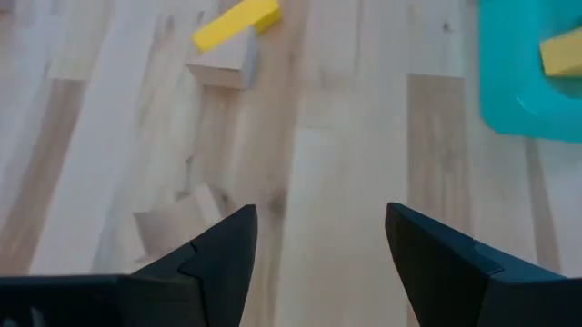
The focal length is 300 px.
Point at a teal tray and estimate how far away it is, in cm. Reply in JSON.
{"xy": [530, 103], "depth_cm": 18.2}
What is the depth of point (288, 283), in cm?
20.1
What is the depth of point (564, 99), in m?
0.169
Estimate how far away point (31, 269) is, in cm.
20.5
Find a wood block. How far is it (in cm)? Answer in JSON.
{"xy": [223, 67], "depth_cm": 21.3}
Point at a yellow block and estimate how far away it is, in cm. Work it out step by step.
Location: (560, 49)
Edge pixels: (561, 35), (561, 75)
Apparent span = 75 − 35 = 40 px
True span ≈ 3.3 cm
Distance from the camera = focal length × true span / apparent span = 300 × 3.3 / 40 = 24.8 cm
